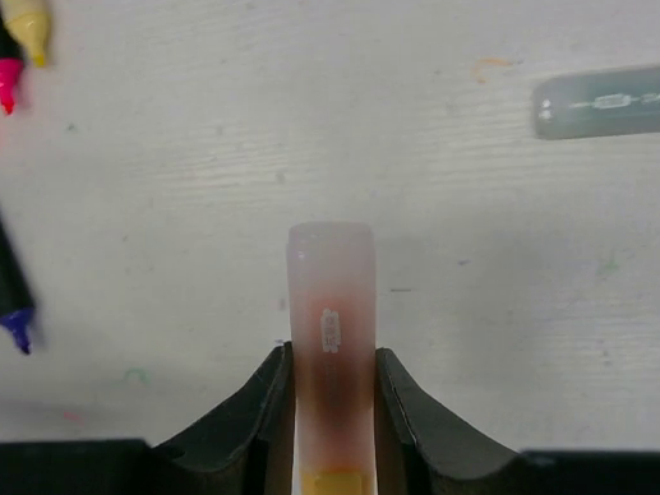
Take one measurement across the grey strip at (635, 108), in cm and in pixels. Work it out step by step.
Real size ≈ 2.7 cm
Opposite edges: (632, 68), (637, 133)
Apparent size = √((637 - 632)² + (133 - 68)²) = 65 px
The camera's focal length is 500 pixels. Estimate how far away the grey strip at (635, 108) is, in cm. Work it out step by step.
Depth = focal length · real size / apparent size = 500 · 2.7 / 65 = 20.8 cm
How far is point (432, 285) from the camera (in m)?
0.24
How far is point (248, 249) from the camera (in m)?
0.27
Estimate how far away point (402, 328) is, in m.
0.25
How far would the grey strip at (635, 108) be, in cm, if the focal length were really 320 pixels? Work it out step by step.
Depth = focal length · real size / apparent size = 320 · 2.7 / 65 = 13.3 cm
